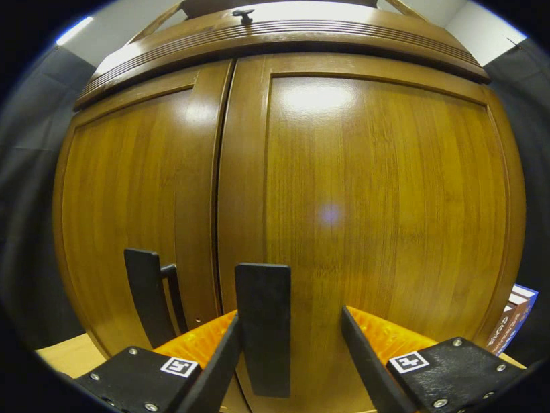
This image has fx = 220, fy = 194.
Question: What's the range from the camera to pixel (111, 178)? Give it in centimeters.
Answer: 16.6 cm

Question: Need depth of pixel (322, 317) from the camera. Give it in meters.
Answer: 0.131 m

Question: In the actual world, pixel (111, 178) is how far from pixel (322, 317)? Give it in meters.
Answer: 0.234 m

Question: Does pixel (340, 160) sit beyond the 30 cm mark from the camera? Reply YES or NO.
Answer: NO

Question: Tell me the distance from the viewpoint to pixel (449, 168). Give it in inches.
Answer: 4.7 in

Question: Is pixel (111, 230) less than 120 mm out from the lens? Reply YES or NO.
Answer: NO

